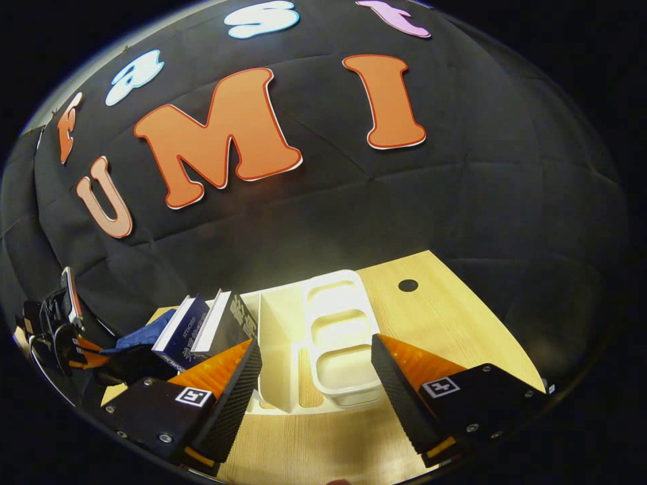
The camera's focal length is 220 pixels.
[INFO] far object the spot at [413, 308] vs the spot at [371, 234]: The spot at [371, 234].
[INFO] the spot at [205, 368] depth: 0.090 meters.
[INFO] deeper of the spot at [444, 242] and the spot at [222, 348]: The spot at [444, 242].
[INFO] the spot at [376, 327] depth from viewpoint: 0.285 meters.
[INFO] depth to the spot at [444, 110]: 0.396 meters.
